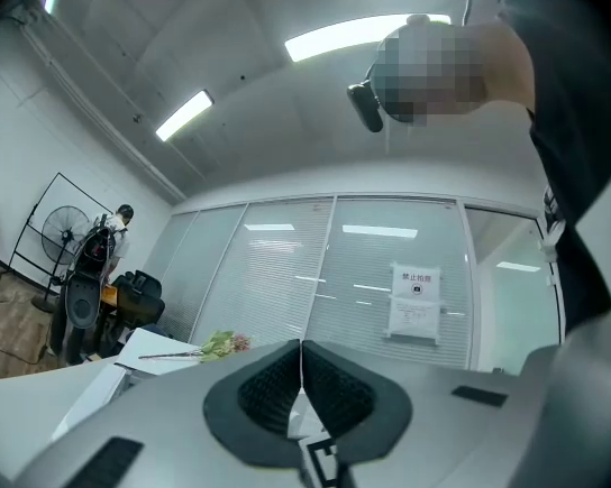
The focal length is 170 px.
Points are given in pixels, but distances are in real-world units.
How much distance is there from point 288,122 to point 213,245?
2096mm

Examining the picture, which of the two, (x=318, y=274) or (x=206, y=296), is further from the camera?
(x=206, y=296)

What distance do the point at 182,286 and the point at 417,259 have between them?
259.0 cm

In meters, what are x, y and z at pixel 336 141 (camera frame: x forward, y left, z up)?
(2.244, -0.448, 1.476)

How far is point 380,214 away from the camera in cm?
145.1

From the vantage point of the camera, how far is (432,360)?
0.800 meters

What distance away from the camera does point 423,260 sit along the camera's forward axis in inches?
44.74

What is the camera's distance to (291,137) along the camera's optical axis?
2.486 m

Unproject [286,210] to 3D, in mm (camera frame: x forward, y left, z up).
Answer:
(1858, 204, 376)

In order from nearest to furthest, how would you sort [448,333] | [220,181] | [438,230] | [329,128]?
[448,333]
[438,230]
[329,128]
[220,181]

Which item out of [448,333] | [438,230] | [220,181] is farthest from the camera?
[220,181]

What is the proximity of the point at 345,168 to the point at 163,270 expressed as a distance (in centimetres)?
306.9

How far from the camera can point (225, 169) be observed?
10.047ft

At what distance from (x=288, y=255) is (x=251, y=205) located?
1.010m

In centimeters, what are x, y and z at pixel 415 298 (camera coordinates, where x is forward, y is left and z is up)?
(102.9, -76.2, -37.3)

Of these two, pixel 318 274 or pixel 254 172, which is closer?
pixel 318 274

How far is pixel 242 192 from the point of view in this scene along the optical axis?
2.378m

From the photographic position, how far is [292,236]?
5.394 feet

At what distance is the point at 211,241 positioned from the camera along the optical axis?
2072 millimetres

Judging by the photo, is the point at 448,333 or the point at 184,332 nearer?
the point at 448,333

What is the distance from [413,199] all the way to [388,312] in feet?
3.463

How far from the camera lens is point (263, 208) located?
2.026 meters

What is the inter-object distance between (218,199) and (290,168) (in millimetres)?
1278
